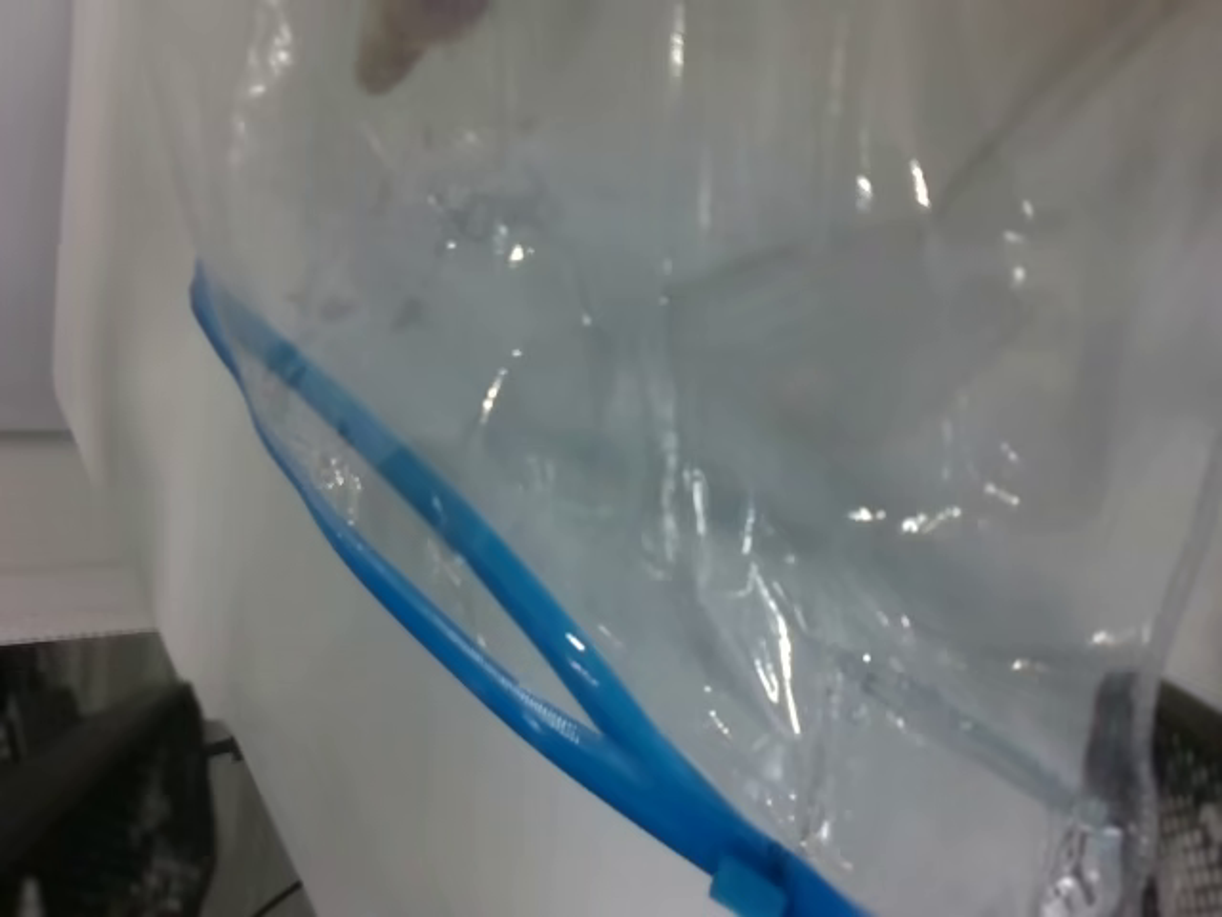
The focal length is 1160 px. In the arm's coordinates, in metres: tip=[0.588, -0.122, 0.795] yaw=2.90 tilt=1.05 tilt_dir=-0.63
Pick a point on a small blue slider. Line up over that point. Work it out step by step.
Small blue slider: at (745, 889)
Going straight down, the gripper lands at: (1043, 668)
Gap right in the image ~ -0.012 m
Gap up in the image ~ -0.026 m
Image right, in the arm's axes = (cos(yaw), sin(yaw)) = (cos(2.90), sin(2.90)) = (-0.971, 0.239)
Image up, in the arm's axes = (-sin(yaw), cos(yaw)) = (-0.239, -0.971)
Move = gap right * image right + gap up * image up = -0.012 * (-0.971, 0.239) + (-0.026) * (-0.239, -0.971) = (0.018, 0.022) m
Goal = tip + move = (0.588, -0.122) + (0.018, 0.022) = (0.606, -0.100) m
Length of the move = sqrt(0.018**2 + 0.022**2) = 0.028 m
Already lined up (within 0.02 m)? 0.028 >= 0.02, so no
